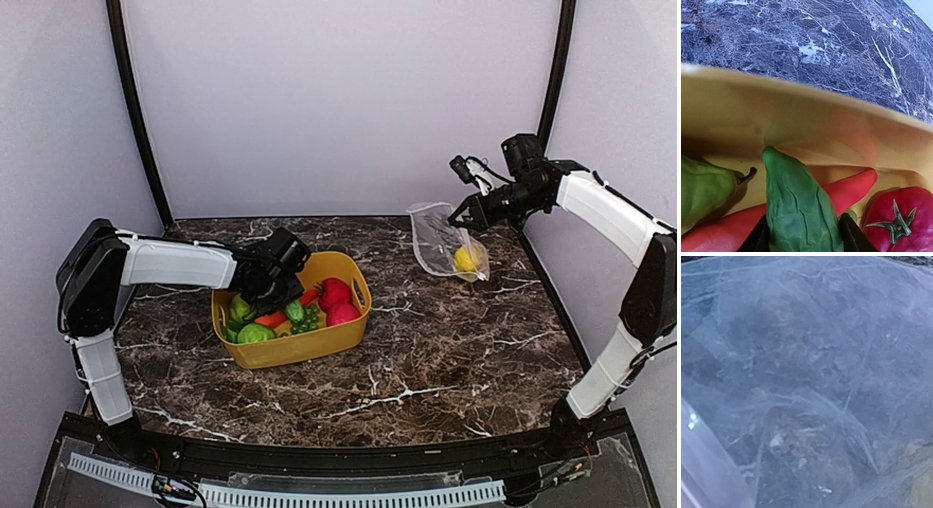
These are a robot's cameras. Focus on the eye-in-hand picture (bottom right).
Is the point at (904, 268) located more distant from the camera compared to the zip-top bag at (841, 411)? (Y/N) Y
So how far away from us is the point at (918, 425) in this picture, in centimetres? About 32.2 centimetres.
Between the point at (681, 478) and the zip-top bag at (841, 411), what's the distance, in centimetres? That's roughly 23.3 centimetres.
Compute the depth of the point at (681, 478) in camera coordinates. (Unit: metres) It's roughly 0.085 metres from the lens.
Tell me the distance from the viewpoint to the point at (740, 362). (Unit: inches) Depth: 12.0 inches.
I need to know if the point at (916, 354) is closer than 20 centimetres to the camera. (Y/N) N
